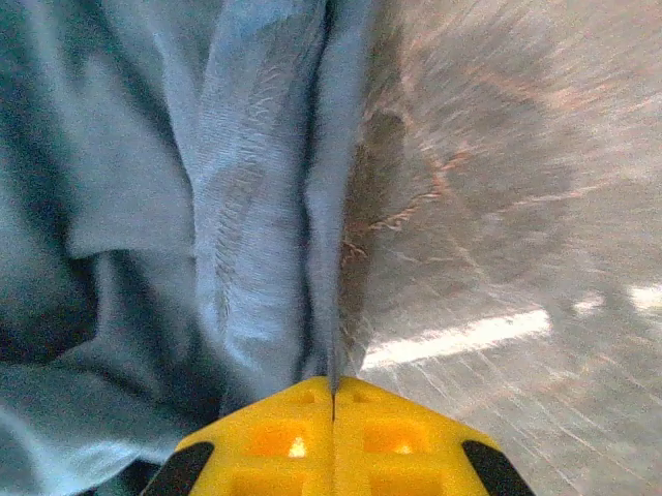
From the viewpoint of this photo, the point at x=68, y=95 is 126 mm away.
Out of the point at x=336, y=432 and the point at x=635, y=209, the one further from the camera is the point at x=635, y=209.
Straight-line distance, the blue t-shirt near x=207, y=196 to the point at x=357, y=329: 61 mm.
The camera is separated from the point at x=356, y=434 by 66 mm.
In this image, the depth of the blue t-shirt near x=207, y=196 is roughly 109 mm.
